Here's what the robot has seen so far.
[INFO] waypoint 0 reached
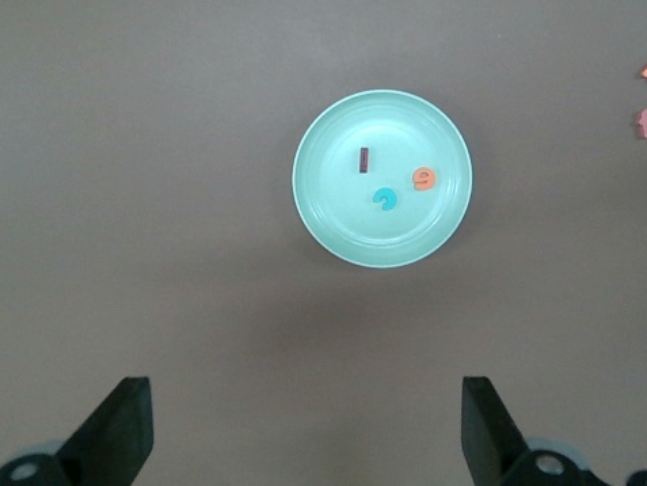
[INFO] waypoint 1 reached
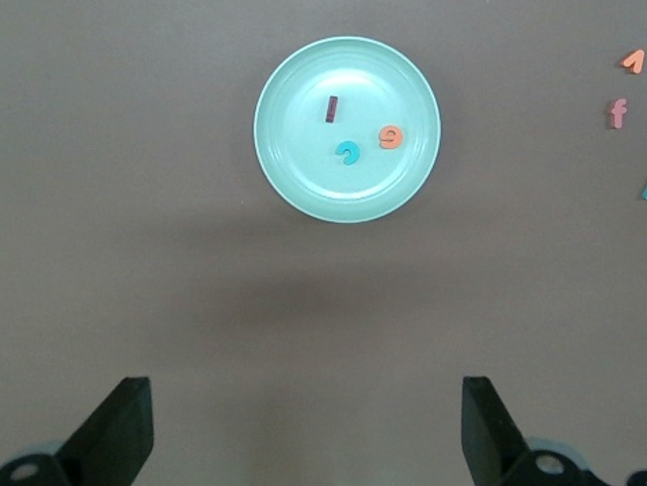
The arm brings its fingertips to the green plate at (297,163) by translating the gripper 39 mm to the left, 54 mm up and 420 mm forward.
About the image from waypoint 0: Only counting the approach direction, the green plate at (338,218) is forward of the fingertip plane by 438 mm.
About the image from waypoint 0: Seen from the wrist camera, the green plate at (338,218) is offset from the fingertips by 5 mm to the right.
